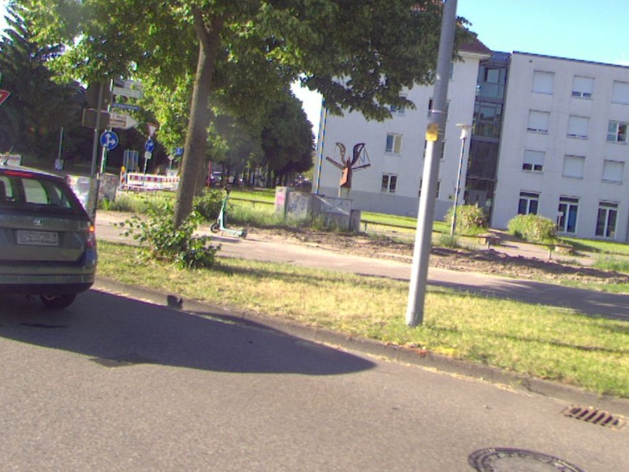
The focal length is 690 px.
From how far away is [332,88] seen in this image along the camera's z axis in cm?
1140

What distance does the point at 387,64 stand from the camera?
33.8ft

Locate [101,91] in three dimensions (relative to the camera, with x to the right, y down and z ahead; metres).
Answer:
(-4.16, -2.75, 14.05)

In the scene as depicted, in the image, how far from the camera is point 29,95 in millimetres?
70162

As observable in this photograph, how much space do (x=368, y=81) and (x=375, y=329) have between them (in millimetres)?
4485

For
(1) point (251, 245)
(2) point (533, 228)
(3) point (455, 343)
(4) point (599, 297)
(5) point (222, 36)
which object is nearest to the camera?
(3) point (455, 343)

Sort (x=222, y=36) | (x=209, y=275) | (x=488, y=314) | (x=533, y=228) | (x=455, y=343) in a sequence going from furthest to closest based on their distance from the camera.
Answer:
(x=533, y=228) > (x=222, y=36) > (x=209, y=275) > (x=488, y=314) > (x=455, y=343)

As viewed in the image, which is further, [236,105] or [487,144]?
[487,144]

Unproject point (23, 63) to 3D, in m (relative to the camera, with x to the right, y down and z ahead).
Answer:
(-28.14, -16.17, 69.97)

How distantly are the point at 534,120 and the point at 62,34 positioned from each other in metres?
39.8

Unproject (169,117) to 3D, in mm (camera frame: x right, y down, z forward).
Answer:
(-4426, -3523, 21764)

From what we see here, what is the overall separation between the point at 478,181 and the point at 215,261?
128 ft

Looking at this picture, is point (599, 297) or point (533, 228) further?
point (533, 228)

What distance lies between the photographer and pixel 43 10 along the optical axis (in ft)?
44.1

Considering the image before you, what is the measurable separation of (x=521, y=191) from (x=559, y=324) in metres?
40.1

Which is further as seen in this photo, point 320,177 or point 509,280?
point 320,177

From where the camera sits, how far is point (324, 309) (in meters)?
8.60

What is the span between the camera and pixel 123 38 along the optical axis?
13425 mm

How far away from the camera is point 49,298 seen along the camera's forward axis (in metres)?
7.61

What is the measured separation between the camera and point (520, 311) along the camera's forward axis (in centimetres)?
1027

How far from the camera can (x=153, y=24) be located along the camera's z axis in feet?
46.0

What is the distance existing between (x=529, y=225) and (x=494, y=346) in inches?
1311

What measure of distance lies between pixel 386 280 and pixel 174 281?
411cm
